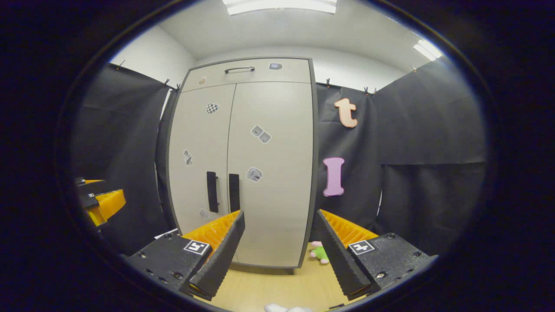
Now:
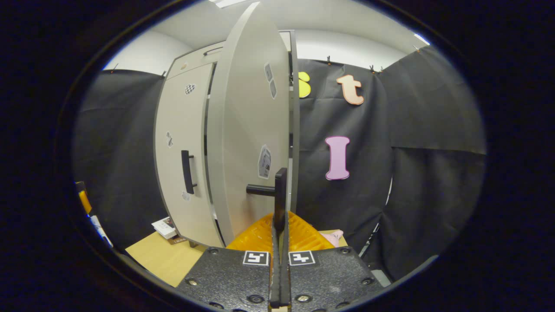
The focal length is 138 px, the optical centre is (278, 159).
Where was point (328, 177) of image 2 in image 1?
[325, 193]
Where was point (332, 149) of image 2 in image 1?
[329, 169]
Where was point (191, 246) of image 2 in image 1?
hidden
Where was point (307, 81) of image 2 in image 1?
hidden
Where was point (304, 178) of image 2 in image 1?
hidden
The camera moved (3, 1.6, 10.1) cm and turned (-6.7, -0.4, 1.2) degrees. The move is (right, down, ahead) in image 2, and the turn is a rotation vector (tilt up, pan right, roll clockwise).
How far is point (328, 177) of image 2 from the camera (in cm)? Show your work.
Match in image 1: (325, 193)
Lens distortion: too large to triangulate
Estimated depth ~ 48.4 cm
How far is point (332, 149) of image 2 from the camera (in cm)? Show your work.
Match in image 1: (329, 169)
Lens distortion: small
Without the rotation = (329, 169) rotated by (6.7, 0.4, -1.2) degrees = (330, 152)
Disparity in y = 152 - 149 = 3 px, too small to triangulate
Estimated depth ~ 46.9 cm
